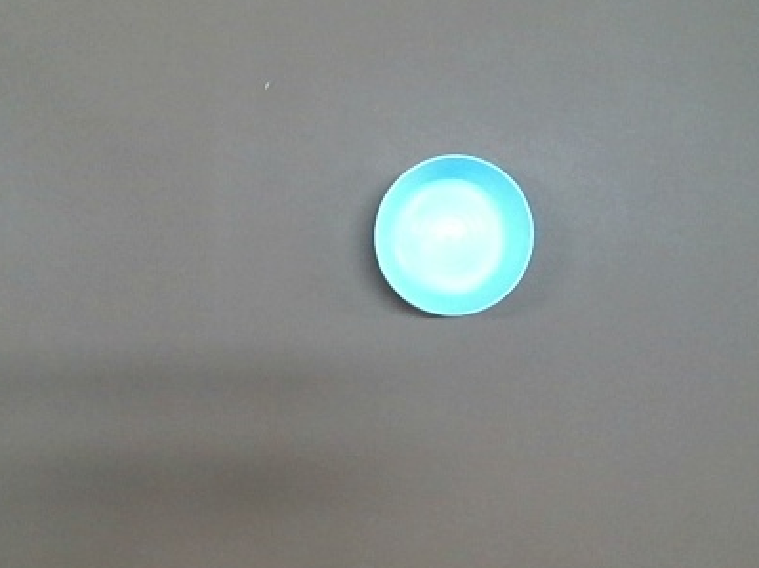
sensor-to-blue bowl distance - 23.2 inches
the blue bowl measured width - 4.8 inches
